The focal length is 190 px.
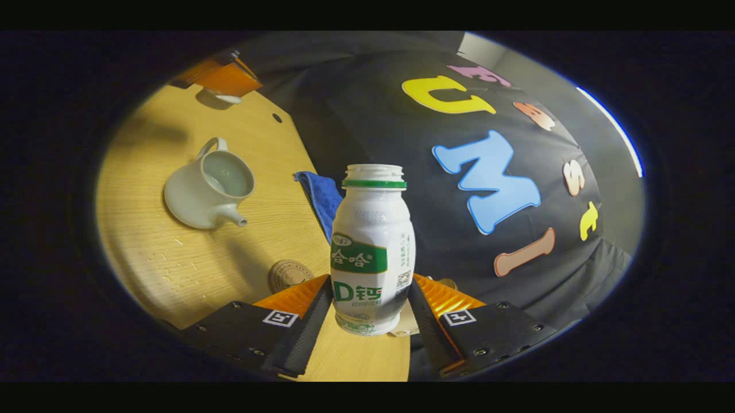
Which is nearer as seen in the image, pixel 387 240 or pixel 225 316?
pixel 225 316

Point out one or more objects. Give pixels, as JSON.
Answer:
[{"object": "round cork coaster", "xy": [288, 274]}, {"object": "light wooden table", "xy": [150, 258]}, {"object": "folded blue cloth", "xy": [322, 195]}]

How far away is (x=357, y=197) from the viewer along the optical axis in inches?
4.10

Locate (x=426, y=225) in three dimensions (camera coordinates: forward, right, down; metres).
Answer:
(0.496, 0.172, 0.001)

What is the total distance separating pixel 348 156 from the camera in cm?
55.4

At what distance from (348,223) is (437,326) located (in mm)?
79

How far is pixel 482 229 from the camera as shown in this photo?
1.491 feet

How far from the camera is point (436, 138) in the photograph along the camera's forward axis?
1.575 ft

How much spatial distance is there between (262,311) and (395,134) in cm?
58.6

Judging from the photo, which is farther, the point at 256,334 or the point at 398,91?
the point at 398,91

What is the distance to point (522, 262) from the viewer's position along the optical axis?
1.389ft

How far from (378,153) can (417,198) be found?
0.627 ft

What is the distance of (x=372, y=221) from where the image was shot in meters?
0.101

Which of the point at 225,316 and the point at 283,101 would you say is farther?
the point at 283,101

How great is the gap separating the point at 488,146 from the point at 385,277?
1.910 ft

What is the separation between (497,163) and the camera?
1.423ft

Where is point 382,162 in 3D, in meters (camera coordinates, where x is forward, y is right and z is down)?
(0.523, 0.057, -0.207)

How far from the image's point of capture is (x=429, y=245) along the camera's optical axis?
19.46 inches
